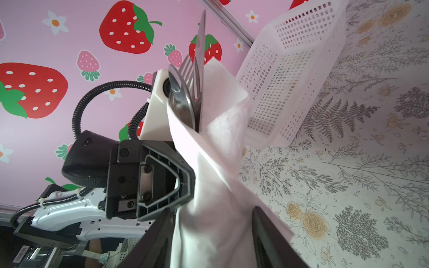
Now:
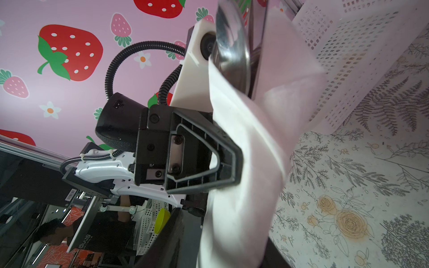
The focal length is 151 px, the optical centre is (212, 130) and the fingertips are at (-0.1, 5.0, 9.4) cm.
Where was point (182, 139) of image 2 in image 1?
[151, 168]
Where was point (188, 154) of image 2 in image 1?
[156, 180]
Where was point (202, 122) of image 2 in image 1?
[166, 151]
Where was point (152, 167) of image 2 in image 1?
[124, 198]
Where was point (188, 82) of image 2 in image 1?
[154, 117]
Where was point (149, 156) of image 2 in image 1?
[120, 188]
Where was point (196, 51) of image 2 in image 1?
[159, 92]
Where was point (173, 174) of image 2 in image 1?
[144, 201]
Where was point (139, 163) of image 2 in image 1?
[110, 196]
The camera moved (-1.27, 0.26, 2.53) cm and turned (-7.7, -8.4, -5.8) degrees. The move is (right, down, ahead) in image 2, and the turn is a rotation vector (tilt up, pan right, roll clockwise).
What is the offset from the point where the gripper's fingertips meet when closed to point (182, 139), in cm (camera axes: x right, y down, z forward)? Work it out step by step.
Match in image 1: (151, 168)
Lens distortion: small
With the camera's turn undone = (151, 168) rotated by (7.7, 8.4, 5.8) degrees = (174, 141)
Shift in x = 174 - 182 = -8 px, too small to triangulate
Estimated depth ~ 11.9 cm
Right of the camera = (x - centre x) * depth / focal length = (182 - 212) * 11.9 / 151 = -2.4 cm
Down from the camera = (y - centre y) * depth / focal length = (139 - 130) * 11.9 / 151 = 0.7 cm
Offset = (right, down, depth) - fingertips = (-2.4, 0.7, 11.9) - (-0.1, 5.0, 9.4) = (-2.3, -4.3, 2.5) cm
Is that point where the fingertips would close? no
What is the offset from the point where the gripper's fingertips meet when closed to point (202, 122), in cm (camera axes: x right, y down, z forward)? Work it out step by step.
Match in image 1: (166, 151)
Lens distortion: small
With the camera's turn undone = (166, 151) rotated by (7.7, 8.4, 5.8) degrees = (189, 127)
Shift in x = 189 - 202 = -13 px
Pixels from centre = 189 - 212 = -23 px
Depth = (focal length * move right - pixels from centre * move ahead) / shift = (151 * (-1.27) - (-23) * 2.53) / (-13) = (-191.77 - (-58.19)) / (-13) = -133.58 / (-13) = 10.3 cm
Right of the camera = (x - centre x) * depth / focal length = (202 - 212) * 10.3 / 151 = -0.7 cm
Down from the camera = (y - centre y) * depth / focal length = (122 - 130) * 10.3 / 151 = -0.5 cm
Offset = (right, down, depth) - fingertips = (-0.7, -0.5, 10.3) - (-0.1, 5.0, 9.4) = (-0.6, -5.5, 0.9) cm
Is that point where the fingertips would close? no
